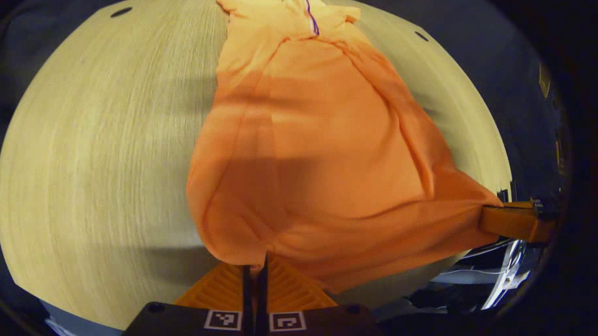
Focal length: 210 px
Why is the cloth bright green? It's orange, not green.
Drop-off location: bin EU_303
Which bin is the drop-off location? The drop-off location is bin EU_303.
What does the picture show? A wide-angle wrist view shows gripper fingers at a piece of orange fabric, with a second gripper holding it at the right, over a pale wood-look table.
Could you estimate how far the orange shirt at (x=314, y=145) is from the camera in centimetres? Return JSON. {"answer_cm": 19.2}
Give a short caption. Grippers handling fabric on a table
